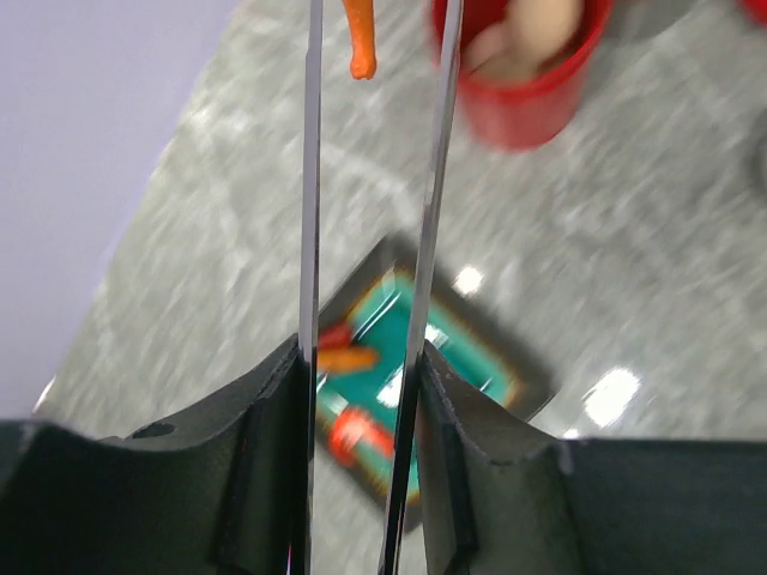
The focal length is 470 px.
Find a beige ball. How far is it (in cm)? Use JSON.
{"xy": [542, 24], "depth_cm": 30.2}
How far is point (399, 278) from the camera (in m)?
0.439
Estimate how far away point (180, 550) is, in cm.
5.8
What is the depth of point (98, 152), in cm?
47.6
